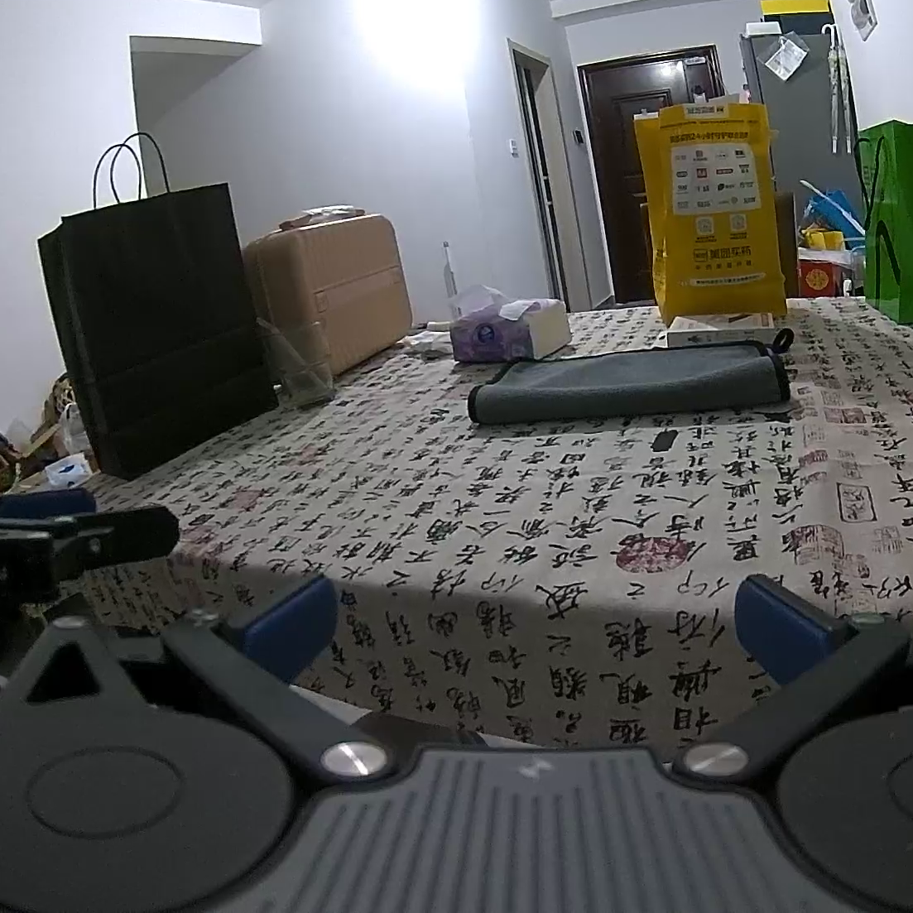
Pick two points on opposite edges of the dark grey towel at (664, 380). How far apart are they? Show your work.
Actual size ≈ 28.9 cm
Endpoints: (471, 392), (785, 373)
Apparent size = √((785 − 471)² + (392 − 373)²) = 315 px
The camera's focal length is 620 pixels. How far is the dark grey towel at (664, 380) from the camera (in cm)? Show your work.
Distance = focal length × actual size ÷ apparent size = 620 × 28.9 ÷ 315 = 56.9 cm
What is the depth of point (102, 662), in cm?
6.3
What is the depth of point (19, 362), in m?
1.926
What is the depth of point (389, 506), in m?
0.452
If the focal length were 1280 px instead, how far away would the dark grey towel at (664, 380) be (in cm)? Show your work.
Distance = focal length × actual size ÷ apparent size = 1280 × 28.9 ÷ 315 = 117.4 cm
